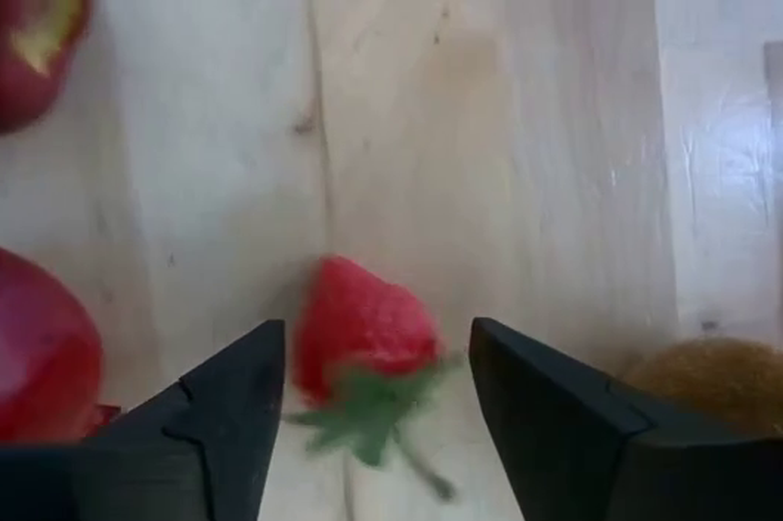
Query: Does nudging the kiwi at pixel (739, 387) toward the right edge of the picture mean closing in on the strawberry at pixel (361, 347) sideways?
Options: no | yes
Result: no
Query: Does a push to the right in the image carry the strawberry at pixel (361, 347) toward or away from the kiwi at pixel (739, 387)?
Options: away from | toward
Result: toward
